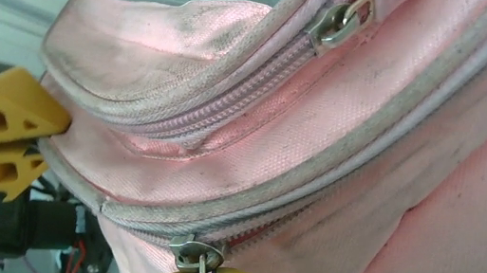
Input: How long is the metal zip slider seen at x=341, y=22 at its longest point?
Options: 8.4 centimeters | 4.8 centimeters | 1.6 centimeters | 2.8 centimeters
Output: 1.6 centimeters
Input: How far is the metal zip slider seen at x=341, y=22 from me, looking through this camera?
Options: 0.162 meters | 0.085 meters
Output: 0.085 meters
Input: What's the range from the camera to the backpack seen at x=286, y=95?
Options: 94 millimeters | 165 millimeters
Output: 94 millimeters
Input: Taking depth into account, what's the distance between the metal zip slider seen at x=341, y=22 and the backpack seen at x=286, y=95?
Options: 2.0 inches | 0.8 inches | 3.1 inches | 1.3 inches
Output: 0.8 inches
